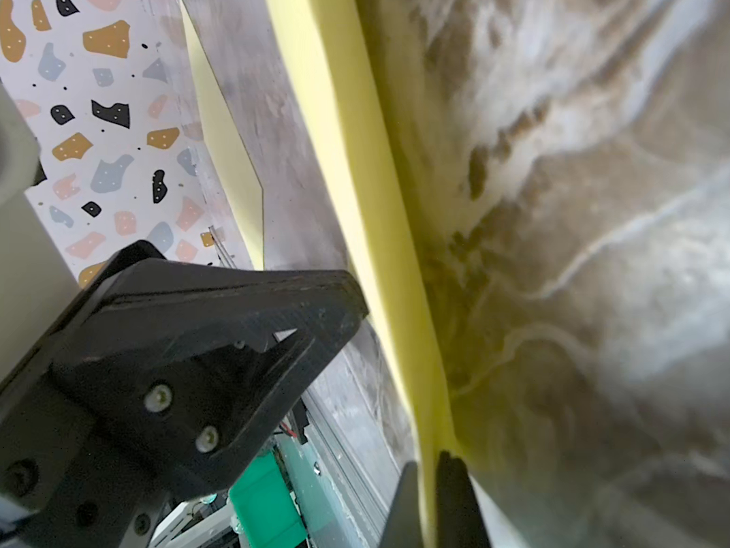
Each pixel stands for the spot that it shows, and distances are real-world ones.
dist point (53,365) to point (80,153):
59.0 cm
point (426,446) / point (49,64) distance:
68.9 cm
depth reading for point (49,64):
59.6 cm
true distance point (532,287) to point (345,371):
15.1 cm
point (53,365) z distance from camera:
14.1 cm
